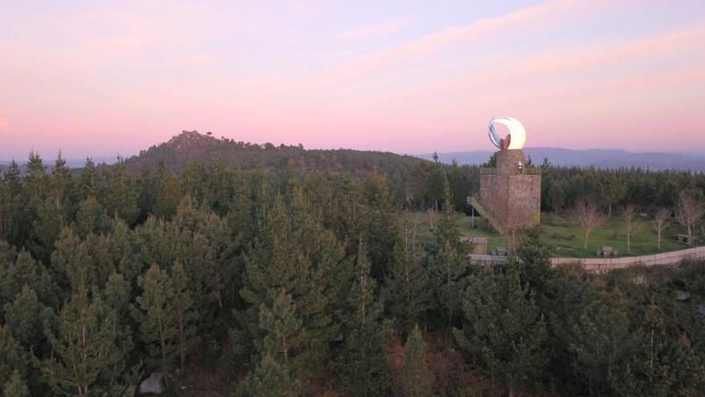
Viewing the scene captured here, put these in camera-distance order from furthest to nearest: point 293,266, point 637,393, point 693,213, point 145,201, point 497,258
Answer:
point 145,201
point 693,213
point 497,258
point 293,266
point 637,393

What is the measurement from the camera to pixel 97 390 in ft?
41.3

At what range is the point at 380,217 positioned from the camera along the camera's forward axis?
888 inches

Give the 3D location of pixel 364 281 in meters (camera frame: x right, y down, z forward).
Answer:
(0.41, 2.73, 15.57)

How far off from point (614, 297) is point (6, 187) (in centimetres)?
3034

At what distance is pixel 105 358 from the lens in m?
12.8

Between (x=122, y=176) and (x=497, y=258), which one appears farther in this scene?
(x=122, y=176)

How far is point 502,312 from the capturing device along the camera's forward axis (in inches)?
623

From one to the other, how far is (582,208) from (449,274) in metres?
15.6

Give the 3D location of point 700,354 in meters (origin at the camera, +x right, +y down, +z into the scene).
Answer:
(9.75, 4.38, 13.20)

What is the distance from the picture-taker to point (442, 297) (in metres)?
18.4

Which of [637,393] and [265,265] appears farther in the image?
[265,265]

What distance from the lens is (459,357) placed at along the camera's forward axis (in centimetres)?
1812

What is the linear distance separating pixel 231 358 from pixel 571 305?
38.2 feet

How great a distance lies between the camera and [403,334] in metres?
19.3

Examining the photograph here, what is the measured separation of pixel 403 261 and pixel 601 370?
285 inches

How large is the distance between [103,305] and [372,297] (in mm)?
8212

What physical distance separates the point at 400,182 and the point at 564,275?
106 ft

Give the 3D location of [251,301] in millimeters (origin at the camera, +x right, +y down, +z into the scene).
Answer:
(-3297, 3362, 15328)

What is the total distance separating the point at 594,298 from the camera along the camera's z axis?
50.0 feet

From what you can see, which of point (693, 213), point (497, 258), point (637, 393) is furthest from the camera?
point (693, 213)

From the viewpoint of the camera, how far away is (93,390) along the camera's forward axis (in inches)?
501

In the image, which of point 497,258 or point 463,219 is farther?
point 463,219
